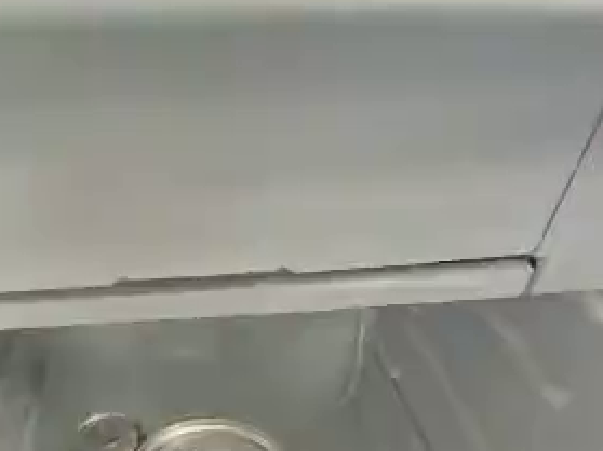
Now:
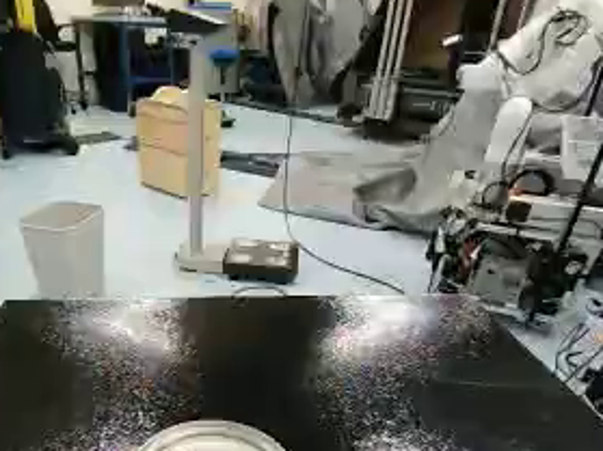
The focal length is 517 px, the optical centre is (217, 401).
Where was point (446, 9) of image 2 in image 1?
out of view
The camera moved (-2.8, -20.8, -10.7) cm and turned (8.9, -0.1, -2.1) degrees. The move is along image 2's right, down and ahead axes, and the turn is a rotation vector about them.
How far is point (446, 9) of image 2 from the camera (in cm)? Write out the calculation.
Same point in image 1: out of view, so can't triangulate
Depth by eye ≈ 432.7 cm
